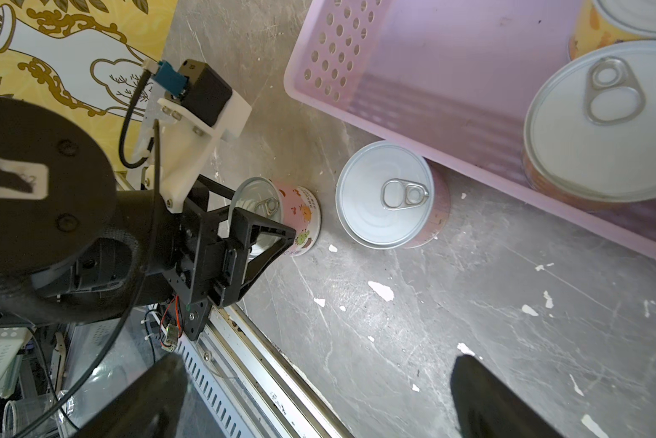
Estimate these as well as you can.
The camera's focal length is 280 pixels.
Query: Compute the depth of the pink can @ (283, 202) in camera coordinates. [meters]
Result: 0.270 meters.
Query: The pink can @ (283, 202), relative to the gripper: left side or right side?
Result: Left.
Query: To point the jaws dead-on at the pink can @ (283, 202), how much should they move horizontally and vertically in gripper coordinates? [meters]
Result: Left: 0.030 meters, down: 0.030 meters.
